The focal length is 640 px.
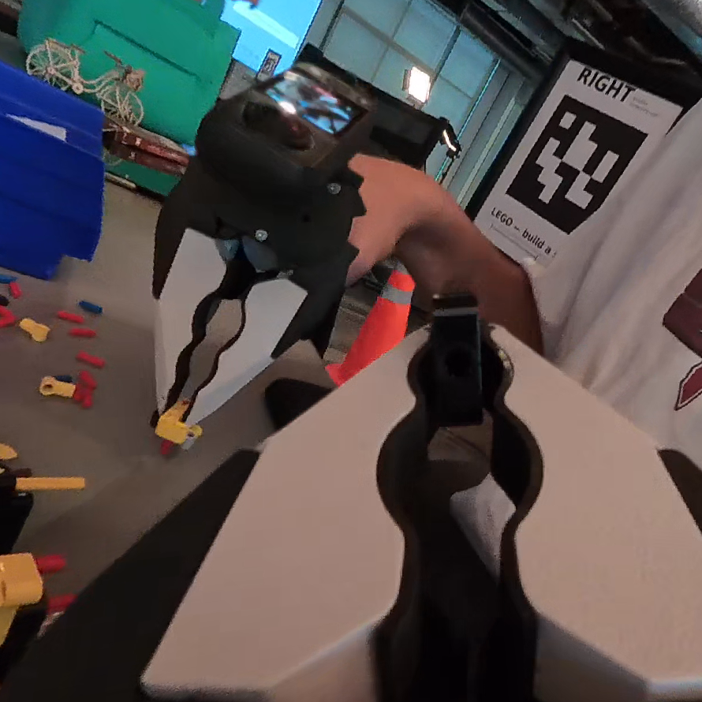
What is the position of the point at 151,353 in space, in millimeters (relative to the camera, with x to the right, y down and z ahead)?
(-134, 5, 484)

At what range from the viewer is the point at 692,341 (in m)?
0.288

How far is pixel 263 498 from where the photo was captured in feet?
0.293

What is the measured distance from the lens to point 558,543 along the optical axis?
75 mm

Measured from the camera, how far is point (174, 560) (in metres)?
0.081

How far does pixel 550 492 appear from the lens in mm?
83

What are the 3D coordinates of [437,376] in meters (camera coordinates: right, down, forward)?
(0.016, 0.005, 0.115)

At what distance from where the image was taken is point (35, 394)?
378mm

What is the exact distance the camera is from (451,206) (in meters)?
0.429

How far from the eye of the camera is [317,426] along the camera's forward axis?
0.335 ft

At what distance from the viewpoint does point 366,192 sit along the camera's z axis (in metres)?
0.384
